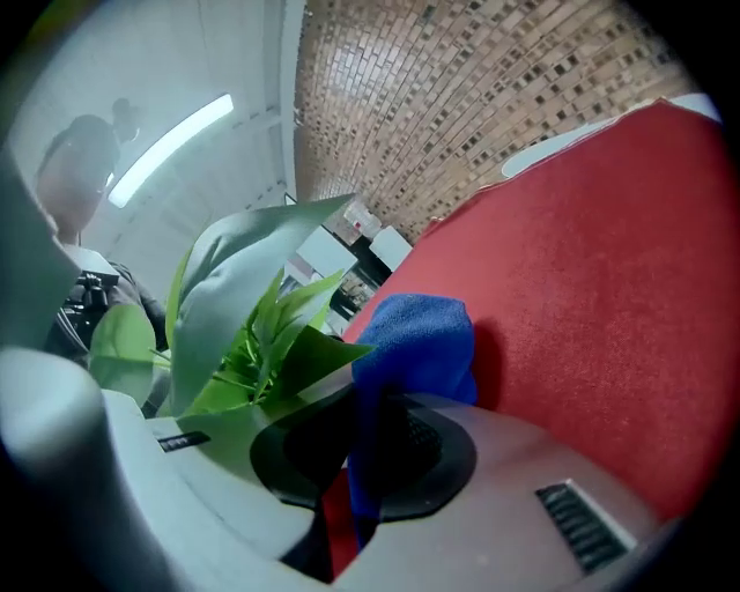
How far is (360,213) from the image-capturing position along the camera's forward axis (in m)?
2.020

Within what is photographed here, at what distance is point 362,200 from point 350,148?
2.272ft

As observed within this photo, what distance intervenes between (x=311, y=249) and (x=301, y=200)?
174.6 cm

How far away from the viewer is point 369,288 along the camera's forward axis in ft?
10.718

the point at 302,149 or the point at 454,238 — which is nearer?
the point at 454,238

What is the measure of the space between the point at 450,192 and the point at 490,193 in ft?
4.218

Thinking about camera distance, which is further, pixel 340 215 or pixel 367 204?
pixel 340 215

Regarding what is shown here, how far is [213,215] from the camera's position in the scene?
225.0 centimetres

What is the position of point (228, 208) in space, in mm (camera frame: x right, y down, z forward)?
(-2504, -1577, 2457)

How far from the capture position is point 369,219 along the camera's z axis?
6.710 feet

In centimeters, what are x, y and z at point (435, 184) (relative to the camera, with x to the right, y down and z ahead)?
(59.5, -99.5, 134.5)

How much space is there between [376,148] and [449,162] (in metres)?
0.718

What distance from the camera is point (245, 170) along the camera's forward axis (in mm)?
2137

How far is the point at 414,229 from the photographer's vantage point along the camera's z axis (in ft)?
6.475

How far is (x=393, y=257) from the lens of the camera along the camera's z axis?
2.123 m

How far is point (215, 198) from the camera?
2036 millimetres

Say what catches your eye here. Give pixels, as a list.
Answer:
- blue cloth (419, 338)
- leaves (249, 335)
